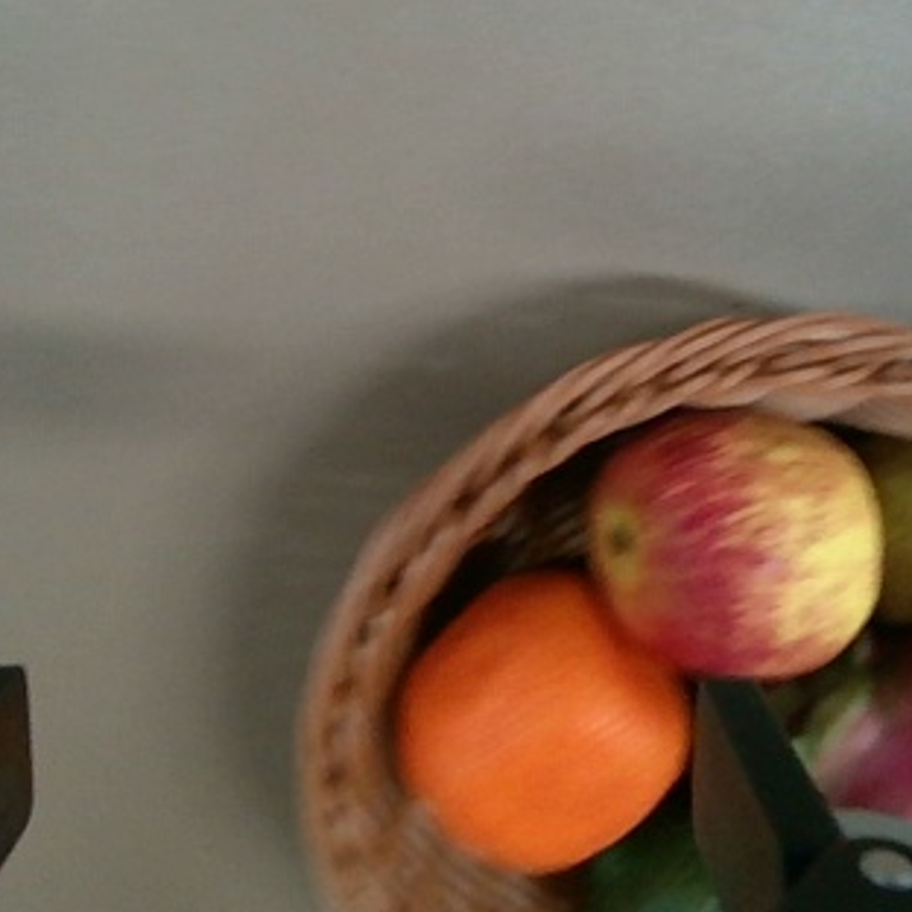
Planning a pinch grasp on the orange: how wide is it, in inches? Format: JSON
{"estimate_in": 2.7}
